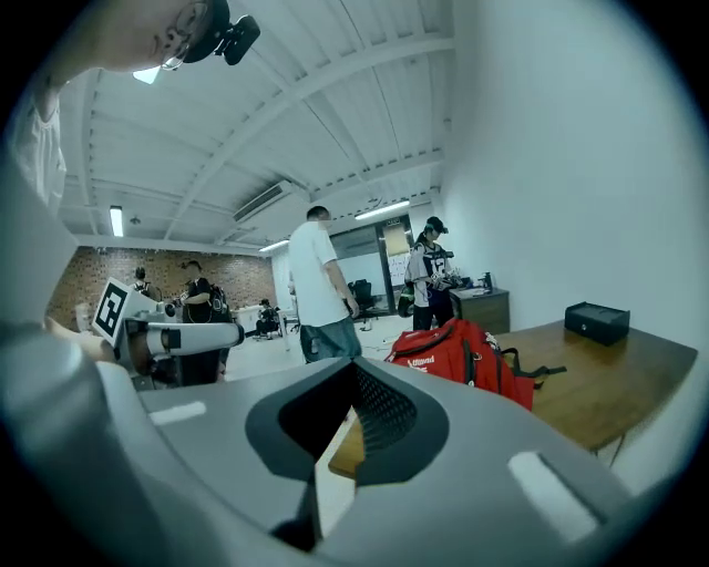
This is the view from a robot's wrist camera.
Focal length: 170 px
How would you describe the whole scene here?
The view looks past a grey gripper with dark jaws into a bright indoor room with a white beamed ceiling and a brick wall at the back. Several people are standing around, some wearing gear on their heads or bodies. On the right, a red bag sits by a wooden table that holds a black box.
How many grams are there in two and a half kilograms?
There are 2,500 grams in two and a half kilograms.
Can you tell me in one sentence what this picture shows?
A wide fisheye view from a gripper shows several people in a white-ceilinged workspace, with a red bag near a wooden table.
Compute the norm of the vector from the surface at (212,254) to the backpack at pixel (454,352).
~5.38 m
Can you measure the surface at (280,173) to the surface at (451,217)?
~2.92 m
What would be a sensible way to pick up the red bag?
Grip it by a strap or handle and lift slowly, since the soft fabric can sag and shift.
Are the camera and the backpack at pixel (454,352) separated by more than 0.5 m?
no
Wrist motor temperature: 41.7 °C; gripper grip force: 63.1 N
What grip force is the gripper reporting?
63.1 N
